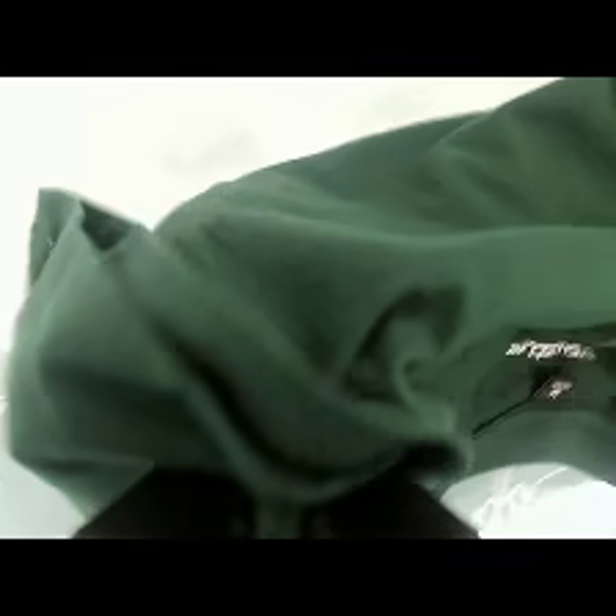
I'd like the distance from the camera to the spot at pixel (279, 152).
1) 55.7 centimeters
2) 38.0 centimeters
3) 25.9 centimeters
3) 25.9 centimeters
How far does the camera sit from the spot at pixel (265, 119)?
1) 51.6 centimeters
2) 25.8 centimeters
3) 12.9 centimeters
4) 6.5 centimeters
2) 25.8 centimeters
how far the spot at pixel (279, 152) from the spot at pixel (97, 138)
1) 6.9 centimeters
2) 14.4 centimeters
1) 6.9 centimeters
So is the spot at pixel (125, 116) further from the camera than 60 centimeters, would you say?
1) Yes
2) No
2) No
